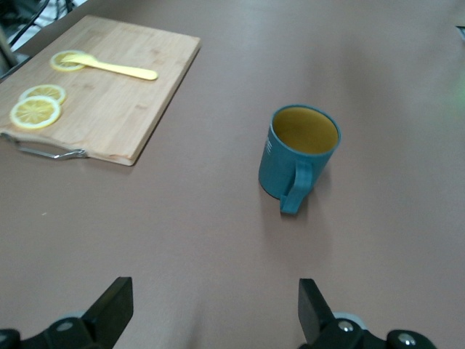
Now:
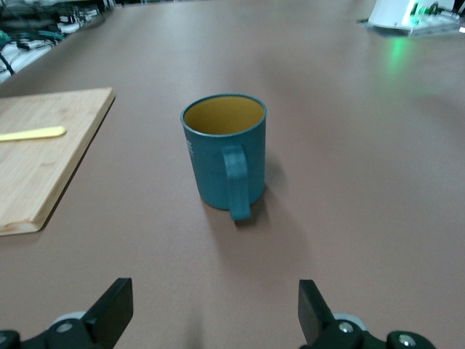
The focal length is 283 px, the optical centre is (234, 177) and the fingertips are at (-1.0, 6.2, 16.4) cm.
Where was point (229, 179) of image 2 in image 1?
[294, 186]
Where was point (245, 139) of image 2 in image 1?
[316, 159]
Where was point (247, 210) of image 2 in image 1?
[296, 209]
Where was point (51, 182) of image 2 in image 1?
[144, 127]
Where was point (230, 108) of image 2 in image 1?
[311, 124]
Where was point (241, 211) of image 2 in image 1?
[291, 208]
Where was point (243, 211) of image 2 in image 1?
[292, 209]
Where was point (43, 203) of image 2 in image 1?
[137, 145]
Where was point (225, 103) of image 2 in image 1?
[308, 117]
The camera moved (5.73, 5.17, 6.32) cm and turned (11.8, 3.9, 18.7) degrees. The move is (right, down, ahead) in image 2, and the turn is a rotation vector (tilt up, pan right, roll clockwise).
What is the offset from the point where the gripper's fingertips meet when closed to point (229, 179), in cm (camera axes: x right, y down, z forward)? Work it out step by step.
In image 1: (294, 186)
Lens distortion: small
Without the rotation = (294, 186) rotated by (-11.8, -3.9, -18.7) degrees = (285, 227)
Disparity in x = 285 - 229 = 56 px
Pixels from centre = 285 - 234 = 51 px
Depth = (focal length * move right - pixels from centre * move ahead) / disparity = (283 * 5.73 - 51 * 6.32) / 56 = (1621.59 - 322.32) / 56 = 1299.27 / 56 = 23.2 cm
Right of the camera = (x - centre x) * depth / focal length = (229 - 234) * 23.2 / 283 = -0.4 cm
Down from the camera = (y - centre y) * depth / focal length = (179 - 177) * 23.2 / 283 = 0.2 cm
From the fingertips = (right, down, depth) - fingertips = (-0.4, 0.2, 23.2) - (-1.0, 6.2, 16.4) = (0.6, -6.0, 6.8) cm
Would the fingertips close on that exact spot? no
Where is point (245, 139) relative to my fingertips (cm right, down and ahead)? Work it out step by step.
In image 1: (316, 159)
Lens distortion: small
Without the rotation = (316, 159) rotated by (-11.8, -3.9, -18.7) degrees = (295, 194)
Disparity in y = 194 - 139 = 55 px
Pixels from centre = 194 - 177 = 17 px
Depth = (focal length * move down - pixels from centre * move ahead) / disparity = (283 * 5.17 - 17 * 6.32) / 55 = (1463.11 - 107.44) / 55 = 1355.67 / 55 = 24.6 cm
Right of the camera = (x - centre x) * depth / focal length = (245 - 234) * 24.6 / 283 = 1.0 cm
Down from the camera = (y - centre y) * depth / focal length = (139 - 177) * 24.6 / 283 = -3.3 cm
From the fingertips = (right, down, depth) - fingertips = (1.0, -3.3, 24.6) - (-1.0, 6.2, 16.4) = (2.0, -9.5, 8.2) cm
Would the fingertips close on that exact spot? no
